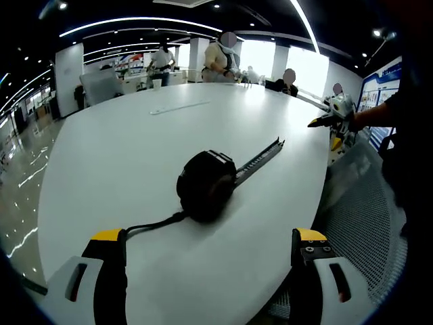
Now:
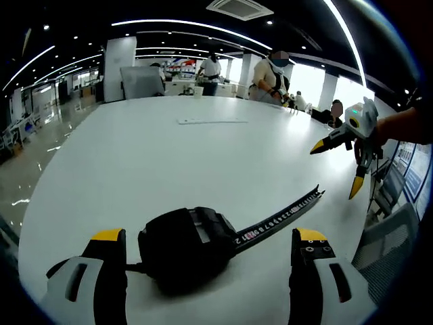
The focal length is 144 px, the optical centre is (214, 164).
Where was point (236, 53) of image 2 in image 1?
[183, 39]
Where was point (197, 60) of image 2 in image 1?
[144, 53]
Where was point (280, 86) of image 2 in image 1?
[231, 65]
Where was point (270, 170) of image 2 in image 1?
[239, 134]
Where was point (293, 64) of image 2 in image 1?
[242, 41]
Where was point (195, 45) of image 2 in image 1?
[141, 39]
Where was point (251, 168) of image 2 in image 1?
[224, 135]
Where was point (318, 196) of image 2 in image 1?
[281, 144]
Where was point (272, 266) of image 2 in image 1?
[263, 192]
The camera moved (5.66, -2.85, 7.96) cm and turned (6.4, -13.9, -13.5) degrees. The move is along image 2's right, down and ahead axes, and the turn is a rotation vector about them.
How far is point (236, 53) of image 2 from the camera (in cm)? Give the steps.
Same point in image 1: (183, 39)
Lens distortion: too large to triangulate
Depth by eye ≈ 492.5 cm
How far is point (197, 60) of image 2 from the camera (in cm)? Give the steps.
Same point in image 1: (144, 53)
Lens distortion: too large to triangulate
Depth by eye ≈ 503.1 cm
